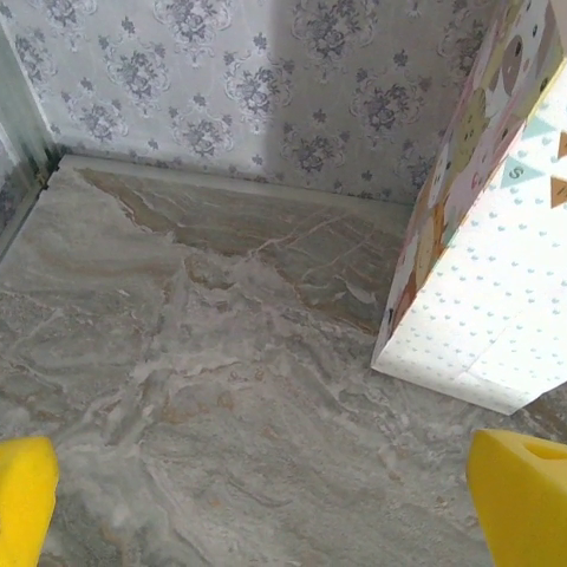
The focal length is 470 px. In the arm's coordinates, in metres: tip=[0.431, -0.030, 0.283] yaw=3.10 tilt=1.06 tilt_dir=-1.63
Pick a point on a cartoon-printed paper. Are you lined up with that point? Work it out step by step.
Cartoon-printed paper: at (504, 306)
Where the gripper would land if lowered straight down: (245, 561)
Gap right in the picture ≈ 0.146 m
Gap up in the picture ≈ 0.117 m
Picture right, in the arm's axes = (cos(yaw), sin(yaw)) = (cos(3.10), sin(3.10)) = (-0.999, 0.042)
Picture up, in the arm's axes = (-sin(yaw), cos(yaw)) = (-0.042, -0.999)
Move = gap right * picture right + gap up * picture up = 0.146 * (-0.999, 0.042) + 0.117 * (-0.042, -0.999) = (-0.151, -0.111) m
Goal = tip + move = (0.431, -0.030) + (-0.151, -0.111) = (0.280, -0.141) m
Length of the move = sqrt((-0.151)^2 + (-0.111)^2) = 0.187 m
Lined up (within 0.02 m)? 0.187 >= 0.02, so no
